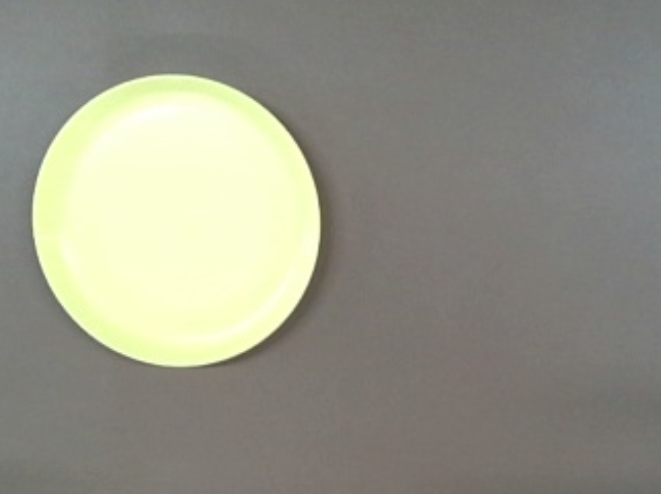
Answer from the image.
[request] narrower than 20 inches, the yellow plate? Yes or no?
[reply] Yes.
